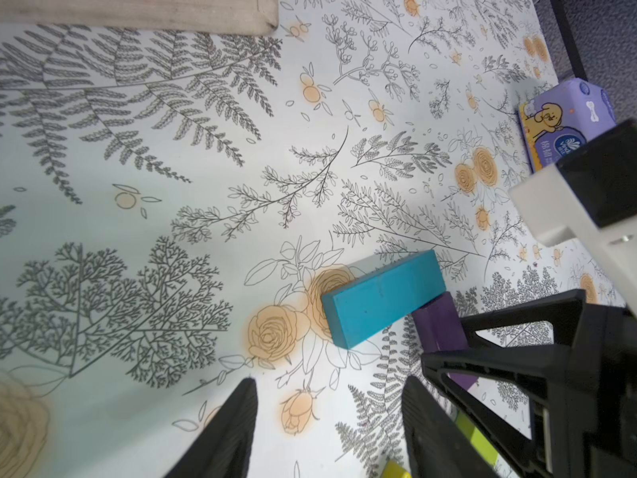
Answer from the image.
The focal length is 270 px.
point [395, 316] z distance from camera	6 inches
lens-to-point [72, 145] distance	5 inches
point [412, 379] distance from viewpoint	4 inches
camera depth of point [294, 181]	6 inches
